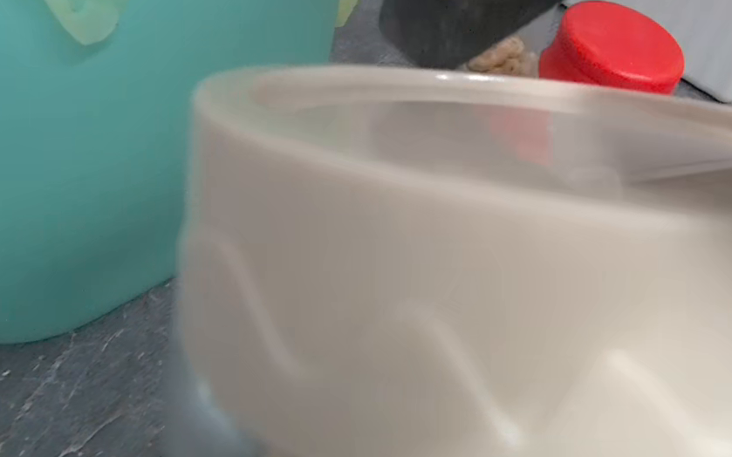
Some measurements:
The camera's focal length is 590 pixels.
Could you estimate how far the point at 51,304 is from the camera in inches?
~10.5 inches
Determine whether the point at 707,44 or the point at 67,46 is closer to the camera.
The point at 67,46
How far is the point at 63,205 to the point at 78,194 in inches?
~0.2 inches
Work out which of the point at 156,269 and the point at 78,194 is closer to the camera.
The point at 78,194
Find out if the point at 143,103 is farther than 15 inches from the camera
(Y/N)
N
